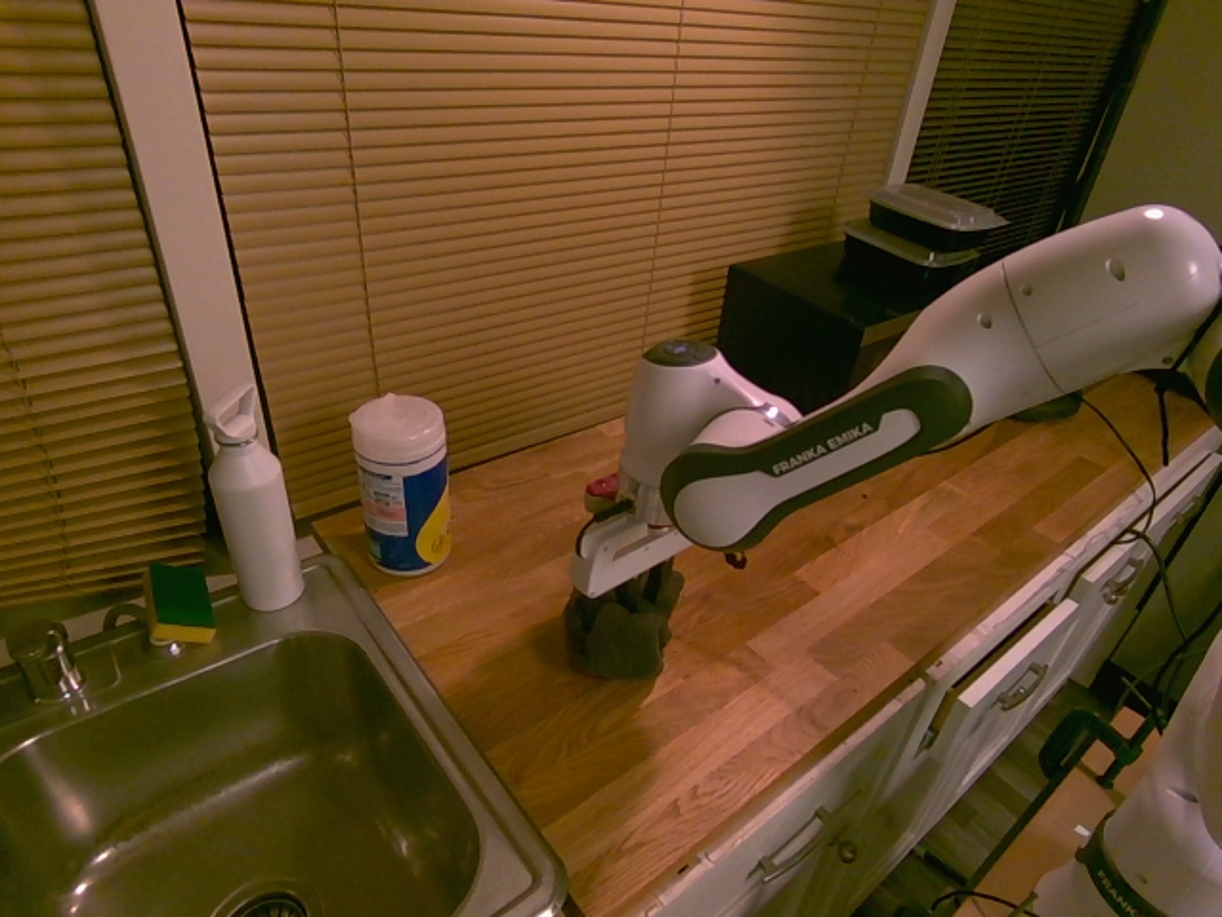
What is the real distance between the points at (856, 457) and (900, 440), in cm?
3.4
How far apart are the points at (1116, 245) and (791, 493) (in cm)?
27.0
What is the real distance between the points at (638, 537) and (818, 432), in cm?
27.2
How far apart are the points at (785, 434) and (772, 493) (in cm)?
4.9
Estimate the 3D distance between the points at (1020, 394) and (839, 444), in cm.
12.9
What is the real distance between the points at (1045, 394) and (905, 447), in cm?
10.6
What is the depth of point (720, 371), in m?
0.692
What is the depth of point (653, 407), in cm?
70.3
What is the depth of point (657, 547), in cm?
81.9
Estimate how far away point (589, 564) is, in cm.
76.4
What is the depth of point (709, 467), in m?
0.616
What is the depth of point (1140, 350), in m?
0.514
